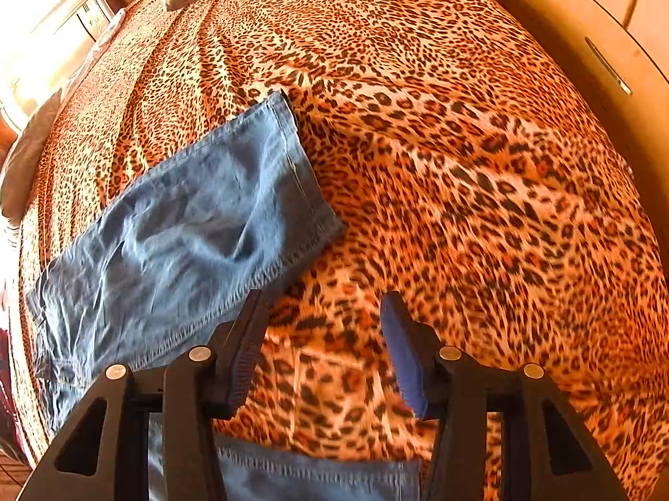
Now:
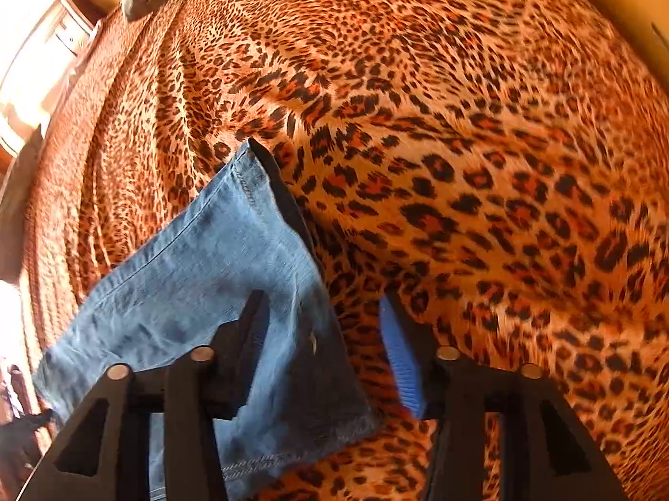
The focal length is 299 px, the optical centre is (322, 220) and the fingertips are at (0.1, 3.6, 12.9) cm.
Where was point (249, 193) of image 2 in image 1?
[277, 115]
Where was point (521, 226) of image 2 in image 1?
[429, 125]
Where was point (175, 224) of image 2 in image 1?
[215, 133]
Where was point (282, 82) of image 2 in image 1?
[296, 58]
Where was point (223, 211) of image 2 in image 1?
[256, 125]
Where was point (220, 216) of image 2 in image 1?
[253, 128]
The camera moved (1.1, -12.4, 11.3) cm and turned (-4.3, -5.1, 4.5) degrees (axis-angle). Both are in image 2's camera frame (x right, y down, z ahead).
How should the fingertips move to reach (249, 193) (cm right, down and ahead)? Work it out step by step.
In image 1: (277, 115)
Lens distortion: too large to triangulate
Depth by eye ~ 17.9 cm
Right of the camera ~ -4.5 cm
Down from the camera ~ -1.7 cm
Offset = (right, down, depth) - fingertips = (-4.5, -1.7, 17.9) - (0.1, 3.6, 12.9) = (-4.6, -5.3, 5.0) cm
Would closing now pinch that exact spot? no
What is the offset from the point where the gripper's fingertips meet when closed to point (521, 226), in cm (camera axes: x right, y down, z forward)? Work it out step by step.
In image 1: (429, 125)
Lens distortion: too large to triangulate
Depth by eye ~ 13.5 cm
Right of the camera ~ 10.7 cm
Down from the camera ~ 0.3 cm
Offset = (right, down, depth) - fingertips = (10.7, 0.3, 13.5) - (0.1, 3.6, 12.9) = (10.6, -3.3, 0.6) cm
Would closing now pinch that exact spot? no
